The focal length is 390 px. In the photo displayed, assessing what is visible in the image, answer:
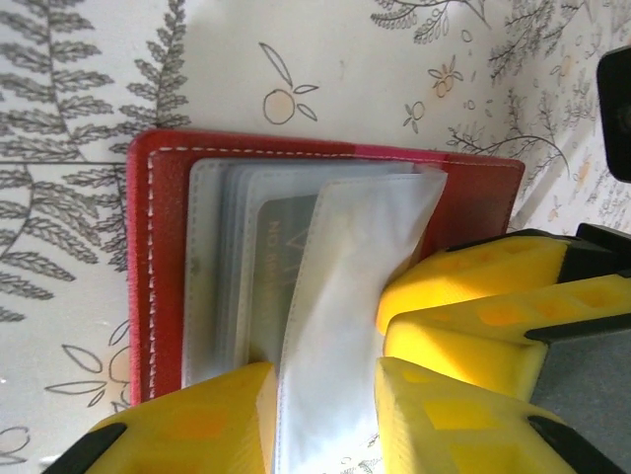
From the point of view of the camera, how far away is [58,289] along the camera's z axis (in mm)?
71

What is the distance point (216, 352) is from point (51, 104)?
0.206ft

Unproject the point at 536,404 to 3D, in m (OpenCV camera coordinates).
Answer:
(0.049, 0.037, 0.085)

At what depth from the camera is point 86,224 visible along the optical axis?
0.233 feet

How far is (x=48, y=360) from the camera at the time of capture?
0.244 feet

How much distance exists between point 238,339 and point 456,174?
96mm

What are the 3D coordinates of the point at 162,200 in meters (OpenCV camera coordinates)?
(-0.031, -0.007, 0.076)

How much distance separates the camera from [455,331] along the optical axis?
0.094 m

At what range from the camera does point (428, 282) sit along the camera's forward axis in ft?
0.407

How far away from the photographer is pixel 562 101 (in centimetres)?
18.9

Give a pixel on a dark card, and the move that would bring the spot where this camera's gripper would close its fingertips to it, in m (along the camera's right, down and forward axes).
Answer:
(280,237), offset (-0.011, -0.034, 0.000)

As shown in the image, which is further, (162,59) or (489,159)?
(489,159)

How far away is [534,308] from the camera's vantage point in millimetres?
95

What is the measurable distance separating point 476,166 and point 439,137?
0.024m

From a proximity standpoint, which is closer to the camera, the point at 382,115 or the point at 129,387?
the point at 129,387

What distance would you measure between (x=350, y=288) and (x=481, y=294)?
0.043 meters

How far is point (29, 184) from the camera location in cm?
6.3

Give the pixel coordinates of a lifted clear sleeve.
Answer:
[345, 286]

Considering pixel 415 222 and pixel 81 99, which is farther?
pixel 415 222
